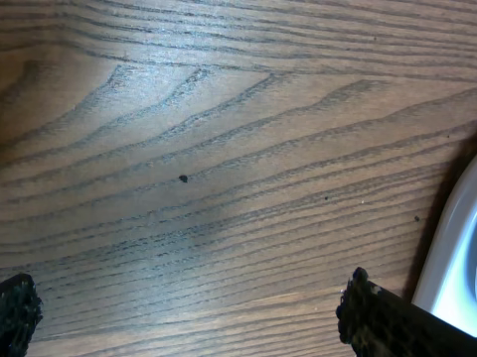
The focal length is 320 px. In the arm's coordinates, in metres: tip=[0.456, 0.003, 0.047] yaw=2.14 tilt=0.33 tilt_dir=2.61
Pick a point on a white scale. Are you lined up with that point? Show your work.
White scale: pixel (465, 284)
Where the gripper would land: (158, 218)
Gap right in the image ≈ 0.189 m
Gap up in the image ≈ -0.061 m
Image right, in the arm's axes = (cos(yaw), sin(yaw)) = (cos(2.14), sin(2.14)) = (-0.539, 0.842)
Image up, in the arm's axes = (-sin(yaw), cos(yaw)) = (-0.842, -0.539)
Move = gap right · image right + gap up · image up = 0.189 · (-0.539, 0.842) + (-0.061) · (-0.842, -0.539) = (-0.051, 0.192) m
New position = tip + move = (0.456, 0.003) + (-0.051, 0.192) = (0.405, 0.195) m
Distance to move = √((-0.051)² + 0.192²) = 0.199 m
Lined up (within 0.02 m)? 0.199 ≥ 0.02, so no
